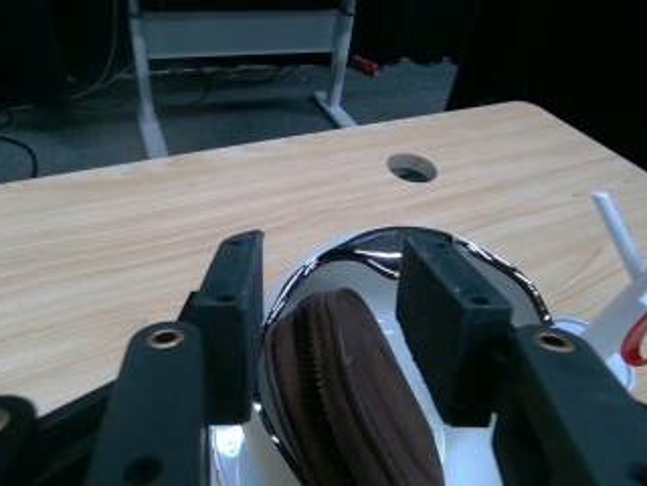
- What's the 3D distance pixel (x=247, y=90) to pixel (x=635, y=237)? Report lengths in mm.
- 1778 millimeters
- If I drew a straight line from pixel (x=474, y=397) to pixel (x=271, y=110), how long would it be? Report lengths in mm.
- 1863 millimeters
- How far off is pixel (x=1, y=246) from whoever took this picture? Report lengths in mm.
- 293 millimeters
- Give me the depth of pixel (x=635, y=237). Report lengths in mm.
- 408 millimeters
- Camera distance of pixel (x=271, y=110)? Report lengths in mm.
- 1832 millimeters
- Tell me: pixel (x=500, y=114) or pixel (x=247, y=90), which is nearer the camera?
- Pixel (x=500, y=114)
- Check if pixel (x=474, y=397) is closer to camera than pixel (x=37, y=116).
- Yes
